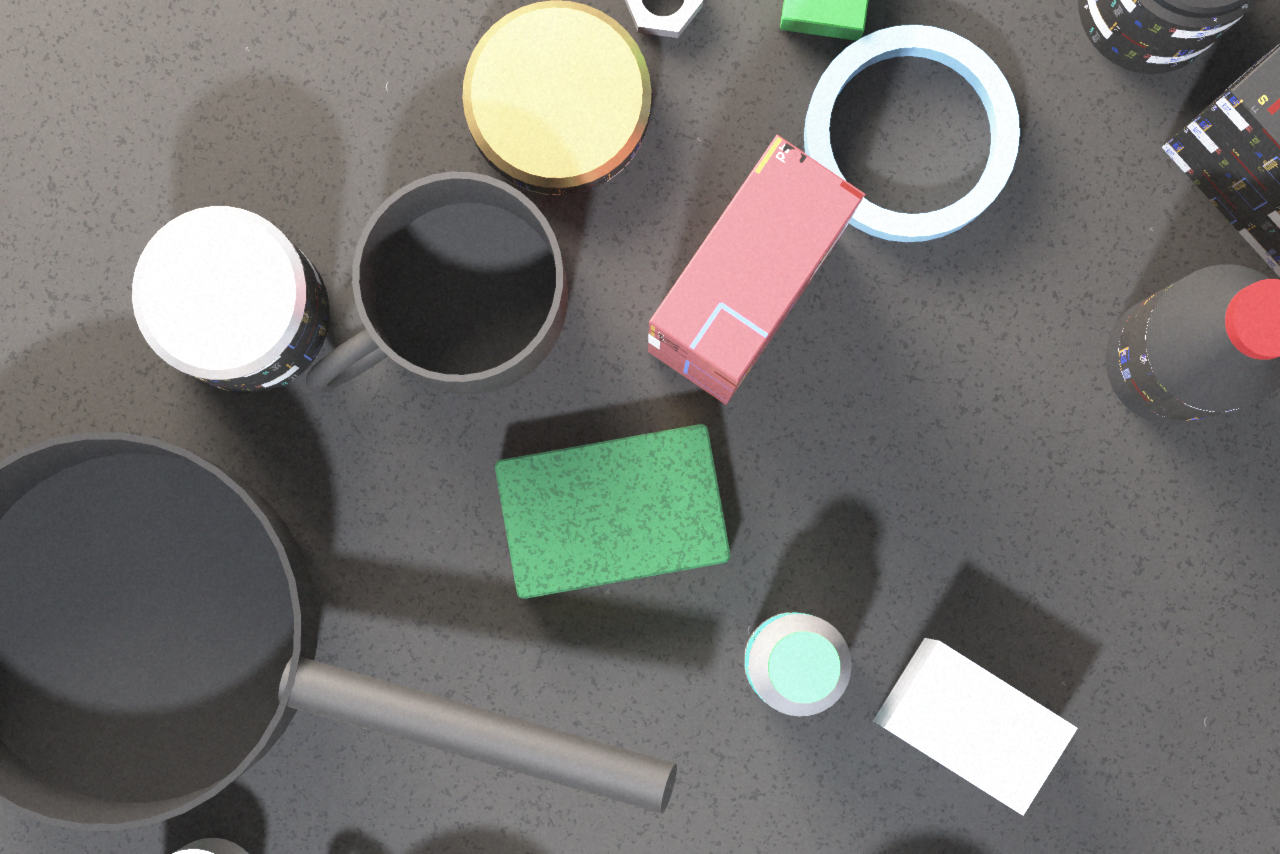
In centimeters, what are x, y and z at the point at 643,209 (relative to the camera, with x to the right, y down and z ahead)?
(0.2, -10.0, 144.3)

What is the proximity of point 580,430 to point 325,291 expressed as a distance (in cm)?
13.2

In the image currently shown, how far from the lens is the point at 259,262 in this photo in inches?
52.42

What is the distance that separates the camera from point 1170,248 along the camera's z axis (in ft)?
4.732

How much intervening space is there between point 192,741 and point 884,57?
44.4cm

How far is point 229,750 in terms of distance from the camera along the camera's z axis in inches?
56.19

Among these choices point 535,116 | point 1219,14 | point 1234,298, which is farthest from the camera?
point 535,116

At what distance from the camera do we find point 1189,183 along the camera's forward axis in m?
1.444

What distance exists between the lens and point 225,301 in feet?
4.366

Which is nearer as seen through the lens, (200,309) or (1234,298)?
(1234,298)

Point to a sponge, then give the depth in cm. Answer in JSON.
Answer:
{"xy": [612, 511], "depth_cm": 140.4}

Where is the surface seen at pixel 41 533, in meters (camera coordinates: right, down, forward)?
(-0.273, 0.049, 1.432)

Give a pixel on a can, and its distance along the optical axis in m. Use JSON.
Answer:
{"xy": [557, 97], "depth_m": 1.410}

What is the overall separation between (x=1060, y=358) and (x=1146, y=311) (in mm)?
100

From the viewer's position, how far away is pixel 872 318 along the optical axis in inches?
56.72

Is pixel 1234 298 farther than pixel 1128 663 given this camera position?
No

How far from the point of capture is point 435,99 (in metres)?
1.446

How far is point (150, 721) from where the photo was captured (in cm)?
142.8

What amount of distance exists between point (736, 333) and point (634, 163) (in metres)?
0.198
